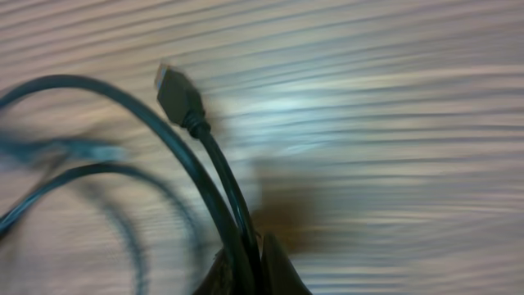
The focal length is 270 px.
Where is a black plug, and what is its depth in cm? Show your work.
Location: (178, 97)
Edge pixels: (163, 110), (197, 90)
Apparent span = √((197 - 163)² + (110 - 90)²) = 39 px
True span ≈ 1.9 cm
Depth = focal length · true span / apparent span = 270 · 1.9 / 39 = 13.2 cm
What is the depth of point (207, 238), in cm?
12.9
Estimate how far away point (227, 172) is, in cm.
10.5
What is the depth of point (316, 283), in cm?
12.4
